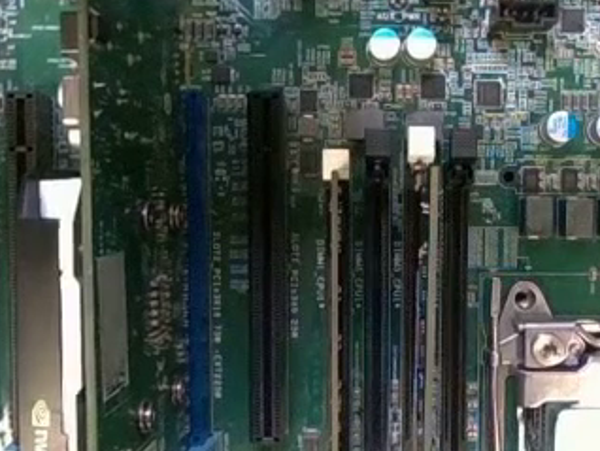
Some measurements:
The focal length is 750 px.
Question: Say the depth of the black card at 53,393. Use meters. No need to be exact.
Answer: around 0.13 m

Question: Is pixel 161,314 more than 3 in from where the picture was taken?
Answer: yes

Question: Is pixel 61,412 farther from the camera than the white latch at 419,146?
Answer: no

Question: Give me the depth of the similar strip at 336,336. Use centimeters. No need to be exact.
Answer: around 18 cm

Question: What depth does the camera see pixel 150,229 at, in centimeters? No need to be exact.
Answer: around 16 cm

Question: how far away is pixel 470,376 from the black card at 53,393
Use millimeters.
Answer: around 108 mm

